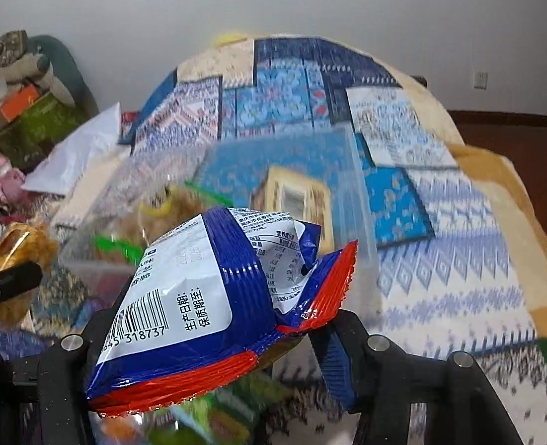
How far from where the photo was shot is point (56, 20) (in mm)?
1093

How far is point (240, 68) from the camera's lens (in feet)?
1.782

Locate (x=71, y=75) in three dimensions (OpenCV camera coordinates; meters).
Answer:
(-1.065, -0.798, 1.257)

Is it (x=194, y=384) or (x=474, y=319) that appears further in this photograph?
(x=474, y=319)

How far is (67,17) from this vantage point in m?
1.093

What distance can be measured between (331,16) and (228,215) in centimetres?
137.9

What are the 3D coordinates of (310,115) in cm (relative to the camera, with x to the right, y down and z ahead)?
(6.5, -17.7, 49.1)

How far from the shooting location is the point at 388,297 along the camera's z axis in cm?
22.9

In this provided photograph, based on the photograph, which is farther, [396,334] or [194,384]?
[396,334]

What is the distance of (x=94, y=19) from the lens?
112.3 centimetres

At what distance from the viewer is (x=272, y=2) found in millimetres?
1095

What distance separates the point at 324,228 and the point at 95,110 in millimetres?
1818

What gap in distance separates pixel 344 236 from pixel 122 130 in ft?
2.909

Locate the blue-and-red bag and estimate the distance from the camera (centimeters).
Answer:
(217, 301), 7.6 centimeters

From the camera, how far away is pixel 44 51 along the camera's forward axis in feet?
3.699

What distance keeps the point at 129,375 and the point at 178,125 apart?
1.760 feet

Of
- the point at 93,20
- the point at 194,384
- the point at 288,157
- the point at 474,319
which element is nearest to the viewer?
the point at 194,384

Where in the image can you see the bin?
[351, 197]

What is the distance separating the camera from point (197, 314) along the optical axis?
75mm
